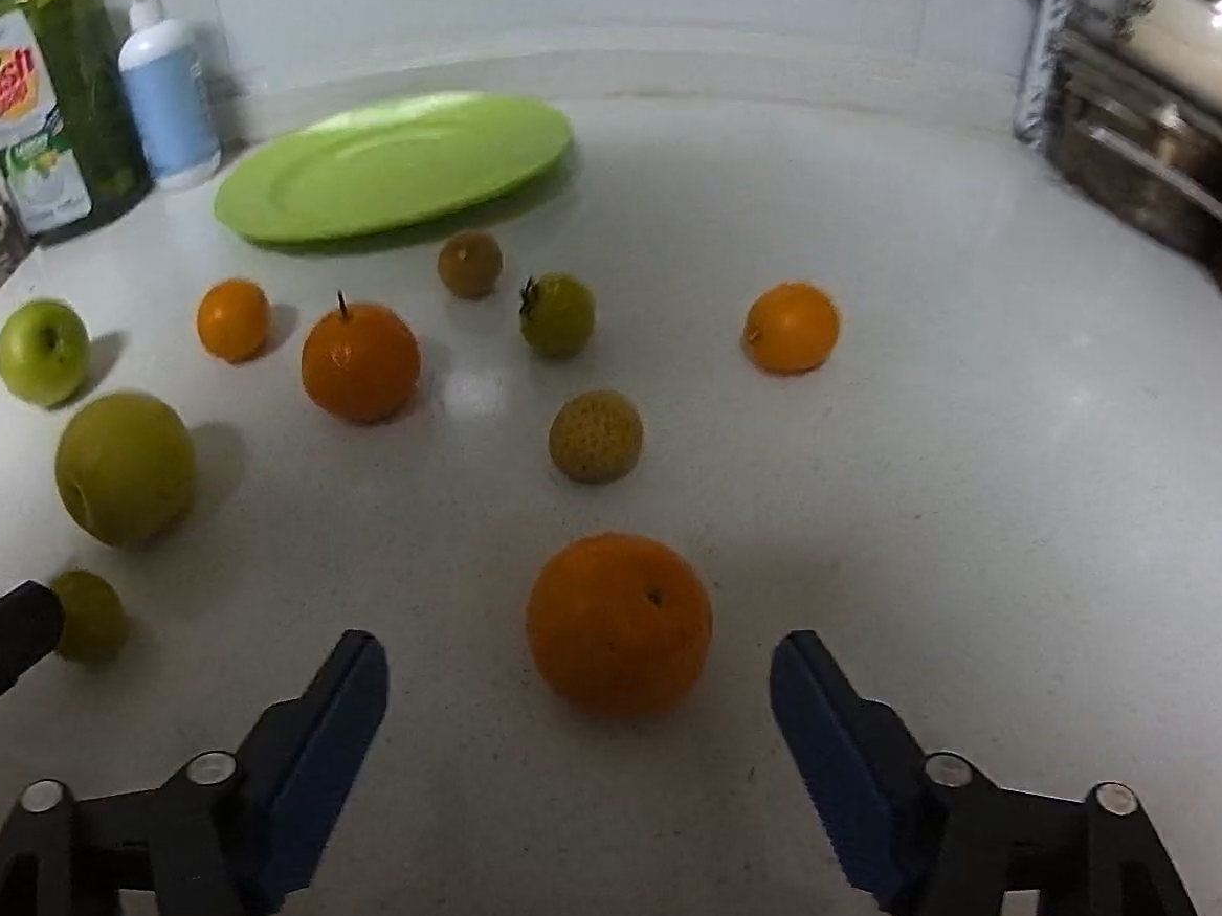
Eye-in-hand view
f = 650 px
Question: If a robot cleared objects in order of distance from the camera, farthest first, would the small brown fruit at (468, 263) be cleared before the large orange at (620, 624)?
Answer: Yes.

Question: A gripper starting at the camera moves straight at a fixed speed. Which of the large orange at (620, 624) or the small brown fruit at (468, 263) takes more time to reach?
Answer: The small brown fruit.

